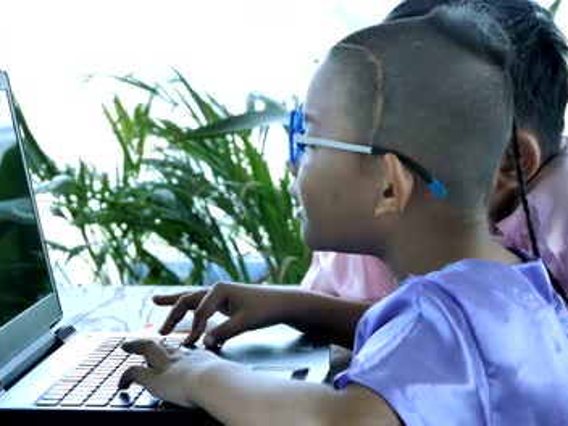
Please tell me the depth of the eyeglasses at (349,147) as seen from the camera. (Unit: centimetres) 135.3 centimetres
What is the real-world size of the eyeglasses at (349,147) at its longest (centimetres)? 14.0 centimetres
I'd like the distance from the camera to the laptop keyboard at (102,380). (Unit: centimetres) 141.5 centimetres
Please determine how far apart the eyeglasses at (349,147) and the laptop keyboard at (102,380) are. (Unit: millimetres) 296 millimetres
